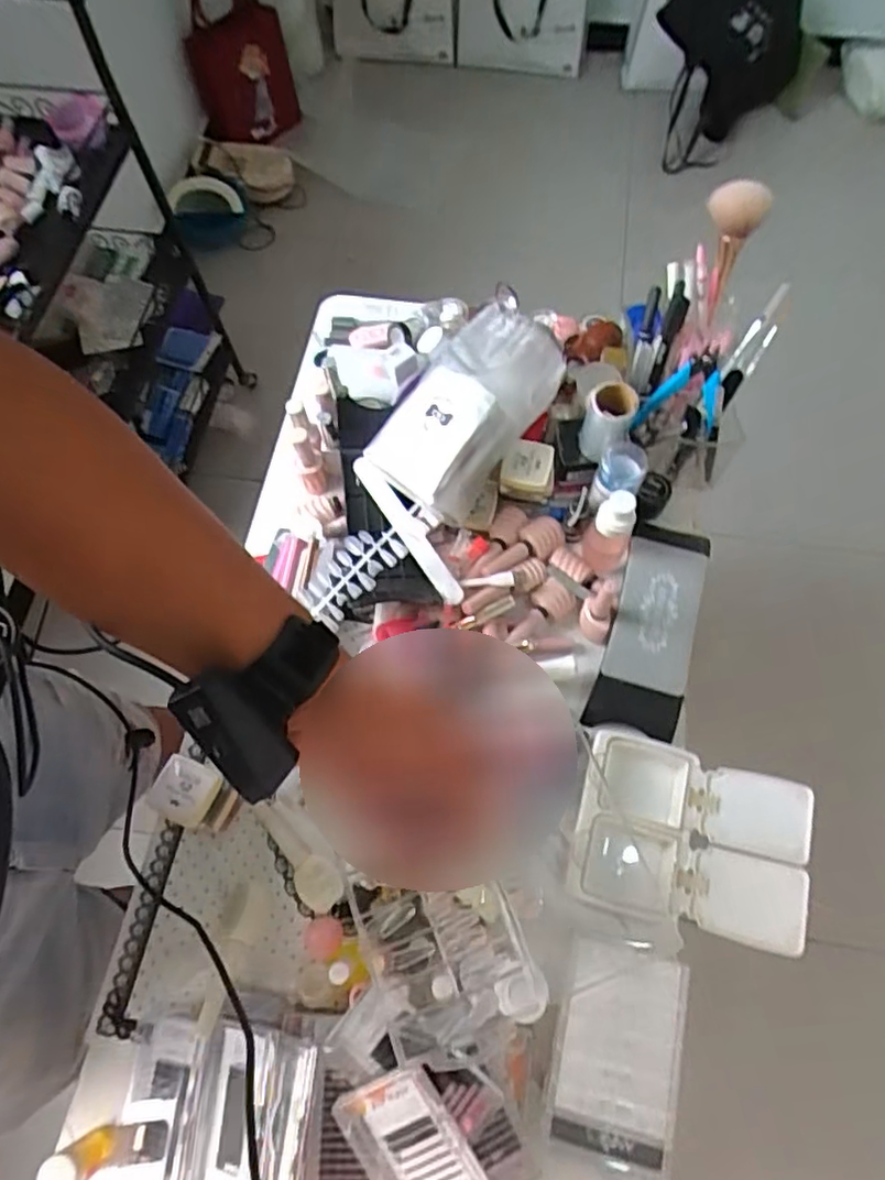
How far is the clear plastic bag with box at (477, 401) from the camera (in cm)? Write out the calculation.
Edge pixels: (535, 320), (403, 496)
True size ≈ 20.8 cm
Size in pixels = √((535 - 403)² + (496 - 320)²) = 220 px
Focal length ≈ 690 px
Depth = focal length · true size / size in pixels = 690 · 20.8 / 220 = 65.2 cm
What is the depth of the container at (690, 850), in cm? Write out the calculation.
Edge pixels: (576, 816), (810, 878)
True size ≈ 20.2 cm
Size in pixels = √((810 - 576)² + (878 - 816)²) = 242 px
Depth = focal length · true size / size in pixels = 690 · 20.2 / 242 = 57.6 cm
